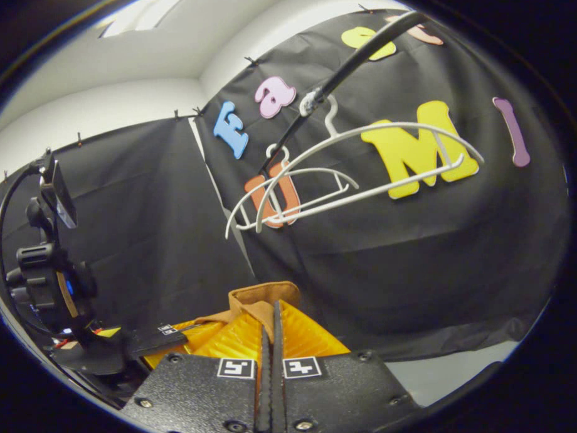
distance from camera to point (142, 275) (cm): 82.6
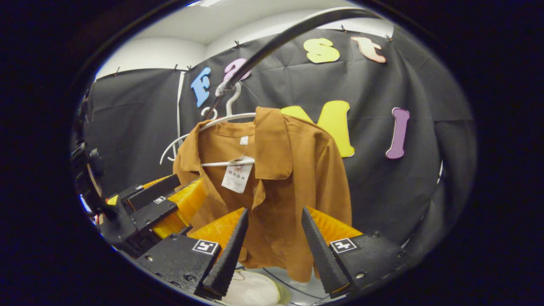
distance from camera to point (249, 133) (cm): 27.7
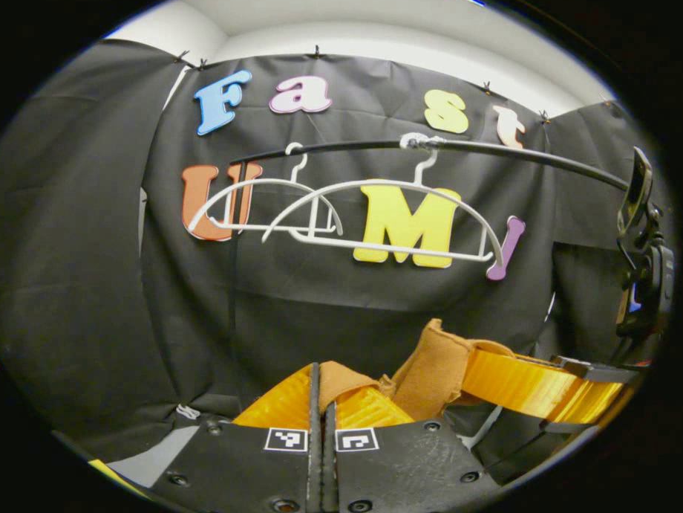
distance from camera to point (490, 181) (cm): 64.6
